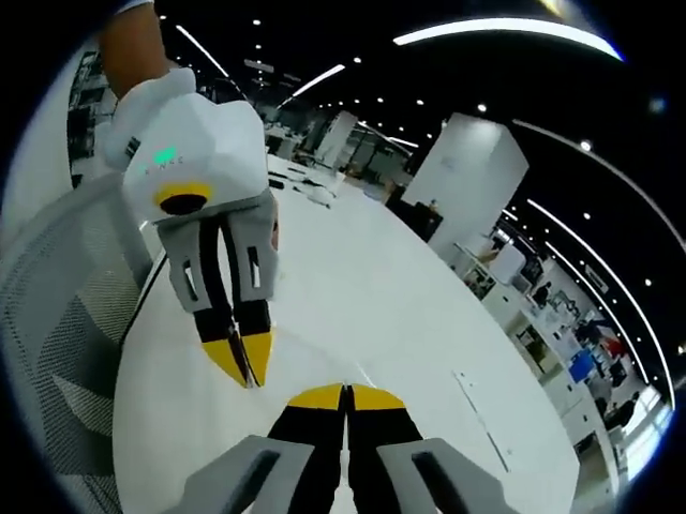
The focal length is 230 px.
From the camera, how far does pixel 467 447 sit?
10.33 inches

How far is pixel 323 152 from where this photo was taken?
4.978 m

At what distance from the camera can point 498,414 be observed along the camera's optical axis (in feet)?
1.178

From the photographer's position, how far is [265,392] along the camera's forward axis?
0.225 metres

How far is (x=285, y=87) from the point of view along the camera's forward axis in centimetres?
418.1

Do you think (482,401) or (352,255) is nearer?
(482,401)

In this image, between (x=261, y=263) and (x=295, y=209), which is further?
(x=295, y=209)

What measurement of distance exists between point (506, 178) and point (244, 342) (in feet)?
10.132

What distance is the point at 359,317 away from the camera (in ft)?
1.407

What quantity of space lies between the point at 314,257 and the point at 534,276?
3876mm

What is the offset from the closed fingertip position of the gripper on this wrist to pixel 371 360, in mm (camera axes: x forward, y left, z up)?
(224, -34, -88)

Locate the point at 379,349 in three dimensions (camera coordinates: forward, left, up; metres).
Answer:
(0.381, -0.064, -0.135)

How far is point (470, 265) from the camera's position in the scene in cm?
251.8

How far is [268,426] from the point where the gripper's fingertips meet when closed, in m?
0.157

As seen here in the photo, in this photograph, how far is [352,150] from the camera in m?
5.040

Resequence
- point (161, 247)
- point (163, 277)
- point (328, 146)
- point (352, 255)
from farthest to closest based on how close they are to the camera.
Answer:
point (328, 146), point (352, 255), point (161, 247), point (163, 277)

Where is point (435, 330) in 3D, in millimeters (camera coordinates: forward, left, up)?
(532, -234, -146)

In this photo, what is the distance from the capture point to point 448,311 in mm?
674

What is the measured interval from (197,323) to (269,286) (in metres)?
0.059

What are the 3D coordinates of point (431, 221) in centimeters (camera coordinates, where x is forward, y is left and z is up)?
(226.8, -94.3, 56.4)

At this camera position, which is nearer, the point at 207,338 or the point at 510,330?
the point at 207,338

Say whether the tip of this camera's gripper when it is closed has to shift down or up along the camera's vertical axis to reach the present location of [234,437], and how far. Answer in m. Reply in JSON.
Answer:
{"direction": "down", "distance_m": 0.110}

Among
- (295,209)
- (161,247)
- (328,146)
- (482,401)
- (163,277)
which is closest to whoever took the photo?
(163,277)

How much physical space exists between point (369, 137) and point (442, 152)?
3076 millimetres

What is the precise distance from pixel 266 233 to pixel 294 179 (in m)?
1.026

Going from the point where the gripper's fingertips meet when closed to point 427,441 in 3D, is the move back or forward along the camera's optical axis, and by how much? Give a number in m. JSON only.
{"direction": "back", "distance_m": 0.077}

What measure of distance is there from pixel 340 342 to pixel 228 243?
26.5cm
